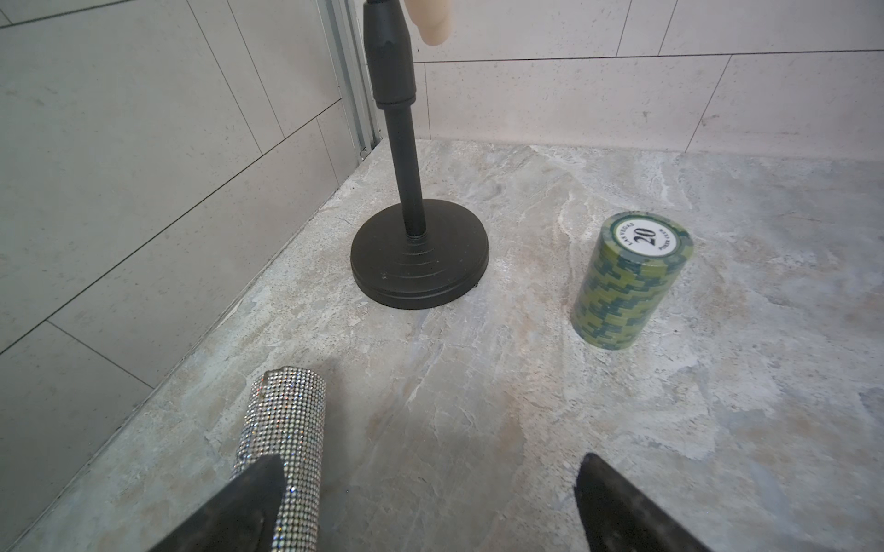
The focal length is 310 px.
The glittery silver tube located at x=287, y=403 is positioned to the gripper's left.
The displacement from the fingertips to the black stand located at x=419, y=254 in the end-effector frame is 0.01m left, 0.00m up and 0.16m forward.
